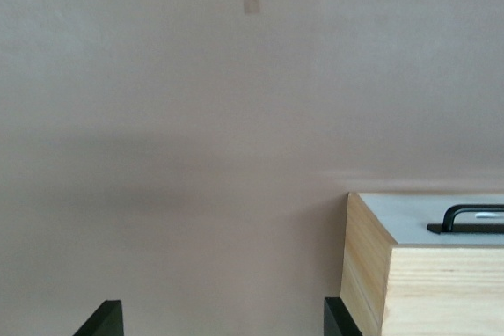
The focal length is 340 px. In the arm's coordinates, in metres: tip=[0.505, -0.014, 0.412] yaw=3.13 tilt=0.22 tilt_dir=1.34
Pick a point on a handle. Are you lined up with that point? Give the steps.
Handle: pixel (490, 208)
Going straight down, the gripper lands at: (252, 138)
Error right in the picture: about 0.296 m
Error up in the picture: about -0.056 m
Picture right, in the arm's axes = (cos(yaw), sin(yaw)) = (cos(3.13), sin(3.13)) = (-1.000, 0.012)
Picture up, in the arm's axes = (-sin(yaw), cos(yaw)) = (-0.012, -1.000)
Move = error right * picture right + error up * picture up = 0.296 * (-1.000, 0.012) + (-0.056) * (-0.012, -1.000) = (-0.295, 0.060) m
New position = tip + move = (0.505, -0.014) + (-0.295, 0.060) = (0.210, 0.046) m
Distance to move = sqrt((-0.295)^2 + 0.060^2) = 0.301 m
Lined up (within 0.02 m)? 0.301 >= 0.02, so no
